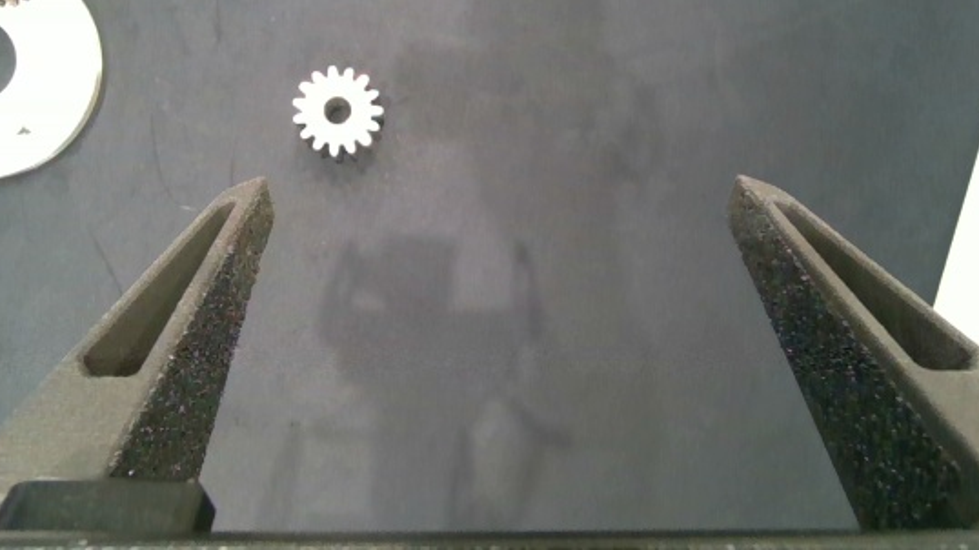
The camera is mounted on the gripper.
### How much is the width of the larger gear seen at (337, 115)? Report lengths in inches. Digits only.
1.9

